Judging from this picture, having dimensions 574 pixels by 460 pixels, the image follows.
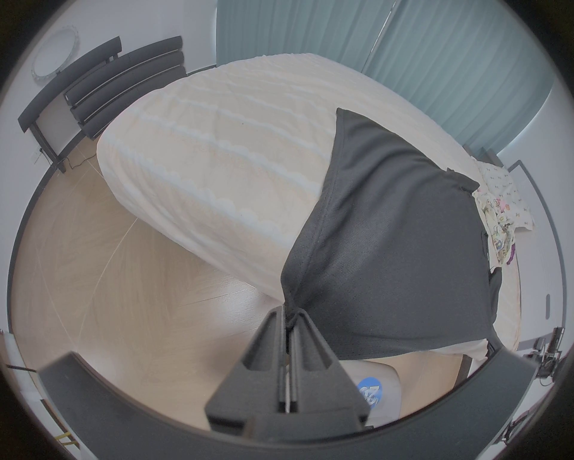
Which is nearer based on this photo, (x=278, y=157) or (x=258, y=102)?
(x=278, y=157)

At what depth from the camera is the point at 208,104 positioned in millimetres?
226

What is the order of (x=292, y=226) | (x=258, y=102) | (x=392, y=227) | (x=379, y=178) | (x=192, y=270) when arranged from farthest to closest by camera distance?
(x=192, y=270)
(x=258, y=102)
(x=379, y=178)
(x=392, y=227)
(x=292, y=226)

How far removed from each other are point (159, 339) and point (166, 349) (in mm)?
44

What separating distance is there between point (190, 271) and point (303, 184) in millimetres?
519

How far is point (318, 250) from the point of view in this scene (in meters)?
0.16

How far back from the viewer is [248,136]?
0.673ft

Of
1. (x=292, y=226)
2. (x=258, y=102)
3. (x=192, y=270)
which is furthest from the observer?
(x=192, y=270)

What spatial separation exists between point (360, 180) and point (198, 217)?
228 mm

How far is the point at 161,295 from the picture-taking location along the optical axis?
1.448 ft

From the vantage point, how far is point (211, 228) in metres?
0.19

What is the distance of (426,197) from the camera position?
0.749 feet

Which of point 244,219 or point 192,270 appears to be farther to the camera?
point 192,270

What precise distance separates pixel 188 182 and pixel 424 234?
1.142ft

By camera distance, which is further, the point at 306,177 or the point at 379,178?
the point at 379,178

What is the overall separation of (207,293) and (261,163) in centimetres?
48.5

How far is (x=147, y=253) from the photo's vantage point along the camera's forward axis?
1.579ft

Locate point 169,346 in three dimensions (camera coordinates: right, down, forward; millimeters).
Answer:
(-406, 402, 378)

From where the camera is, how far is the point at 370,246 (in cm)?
17.5

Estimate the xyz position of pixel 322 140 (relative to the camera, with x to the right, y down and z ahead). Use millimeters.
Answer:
(61, -152, 238)

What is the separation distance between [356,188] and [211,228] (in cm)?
19.8

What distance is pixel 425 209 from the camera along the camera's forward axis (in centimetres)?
21.5

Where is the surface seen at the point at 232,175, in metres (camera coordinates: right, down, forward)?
(-0.064, -0.065, 0.175)
